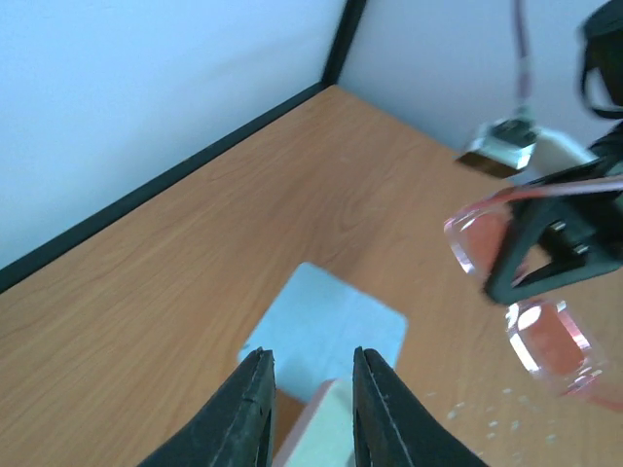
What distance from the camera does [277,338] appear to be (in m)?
0.357

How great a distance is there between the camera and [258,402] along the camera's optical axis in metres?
0.077

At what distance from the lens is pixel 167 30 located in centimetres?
36.8

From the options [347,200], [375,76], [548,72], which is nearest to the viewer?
[347,200]

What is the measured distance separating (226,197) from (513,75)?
1.775 ft

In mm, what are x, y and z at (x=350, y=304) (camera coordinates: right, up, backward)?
(46, -74, -408)

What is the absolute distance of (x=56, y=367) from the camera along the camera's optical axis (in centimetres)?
28.7

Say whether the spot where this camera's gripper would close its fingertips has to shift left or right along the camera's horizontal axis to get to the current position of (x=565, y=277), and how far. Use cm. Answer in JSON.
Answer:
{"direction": "right", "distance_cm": 17.3}

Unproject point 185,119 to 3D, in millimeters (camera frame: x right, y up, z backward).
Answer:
(-152, 143, -468)

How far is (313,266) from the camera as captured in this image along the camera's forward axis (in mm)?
427

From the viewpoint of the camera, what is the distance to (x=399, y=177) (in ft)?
1.968

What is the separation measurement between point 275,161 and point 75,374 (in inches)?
13.73

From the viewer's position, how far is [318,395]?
0.289 meters

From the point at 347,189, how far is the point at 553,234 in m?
0.308

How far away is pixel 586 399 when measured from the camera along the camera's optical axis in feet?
1.362

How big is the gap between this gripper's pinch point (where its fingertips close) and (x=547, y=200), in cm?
22.8

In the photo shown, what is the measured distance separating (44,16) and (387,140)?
0.520 m

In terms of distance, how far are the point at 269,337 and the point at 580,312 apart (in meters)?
0.433

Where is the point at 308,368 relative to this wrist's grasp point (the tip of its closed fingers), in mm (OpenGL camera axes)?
(-2, -87, -251)

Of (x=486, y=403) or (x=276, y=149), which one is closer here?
(x=486, y=403)

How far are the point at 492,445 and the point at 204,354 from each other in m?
0.275

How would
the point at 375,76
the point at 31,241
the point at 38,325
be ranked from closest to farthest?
the point at 38,325
the point at 31,241
the point at 375,76

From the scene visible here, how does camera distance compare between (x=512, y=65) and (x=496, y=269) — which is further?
(x=512, y=65)

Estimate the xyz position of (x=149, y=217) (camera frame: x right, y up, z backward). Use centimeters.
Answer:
(-17.0, 1.8, -40.5)

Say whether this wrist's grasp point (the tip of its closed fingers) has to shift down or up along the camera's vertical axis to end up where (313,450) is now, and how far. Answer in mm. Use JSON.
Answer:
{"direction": "down", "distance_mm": 125}

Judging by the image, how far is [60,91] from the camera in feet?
1.000

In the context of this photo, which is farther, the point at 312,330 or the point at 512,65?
the point at 512,65
